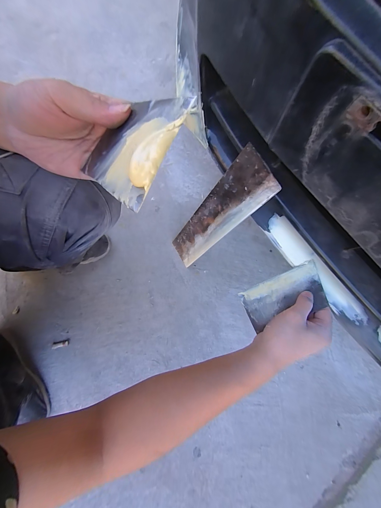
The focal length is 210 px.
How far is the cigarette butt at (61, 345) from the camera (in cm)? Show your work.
Endpoints: (51, 346), (69, 342)
True size ~ 4.9 cm
Size in the image = sqrt((69 - 51)**2 + (346 - 342)**2) = 18 px
Distance = focal length * true size / size in the image = 210 * 4.9 / 18 = 57.2 cm
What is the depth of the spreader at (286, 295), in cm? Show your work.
Endpoints: (247, 315), (321, 283)
True size ~ 13.4 cm
Size in the image = sqrt((321 - 247)**2 + (315 - 283)**2) = 81 px
Distance = focal length * true size / size in the image = 210 * 13.4 / 81 = 34.7 cm
